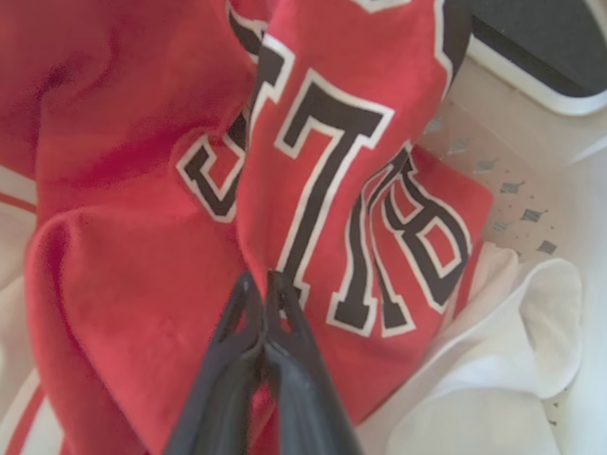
Compute the norm of the vector from point [448, 355] to point [472, 336]. Answer in cm. -> 1
Calculate the distance from point [538, 304] to point [433, 207]. Answer in cm. -> 5
What's the length of the vector from point [557, 101] to point [573, 368]? Answer in cm. -> 9
Would point [573, 368] be more than 30 cm from the camera in this shot? -> no
which one closer to camera, point [557, 101] or point [538, 304]? -> point [557, 101]
In this photo, does point [507, 235] lie less than 20 cm from the point the shot was taken from? -> yes
what is distance of point [472, 336] to the camera
Answer in cm. -> 12
